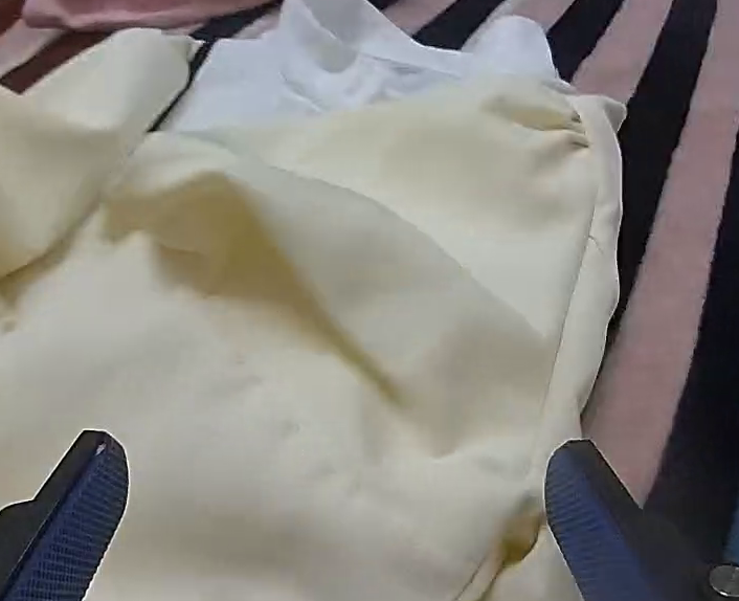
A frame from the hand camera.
(1) What depth does the camera see the spot at pixel 322,50 at? I need it in mm. Answer in a sentence.
Solution: The picture puts the spot at pixel 322,50 at a depth of 300 millimeters.
(2) i need the depth for the spot at pixel 350,566
I need it in mm. Answer in a sentence.
Solution: The spot at pixel 350,566 has a depth from the camera of 149 millimeters.
(3) Please report the distance between the lens and the spot at pixel 401,247. I need it in mm. Answer in a sentence.
Solution: Seen from the camera, the spot at pixel 401,247 lies at a depth of 175 millimeters.
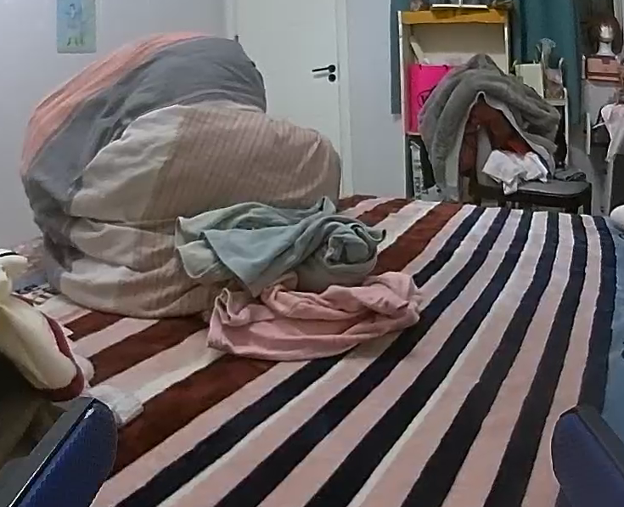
(4) What depth does the camera see the spot at pixel 567,195 at? I need it in mm. Answer in a sentence.
Solution: The picture puts the spot at pixel 567,195 at a depth of 1910 millimeters.
(5) i need the depth for the spot at pixel 457,25
I need it in mm. Answer in a sentence.
Solution: The spot at pixel 457,25 has a depth from the camera of 2716 millimeters.
(6) Please report the distance between the lens and the spot at pixel 14,199. I need it in mm. Answer in a sentence.
Solution: Seen from the camera, the spot at pixel 14,199 lies at a depth of 2286 millimeters.
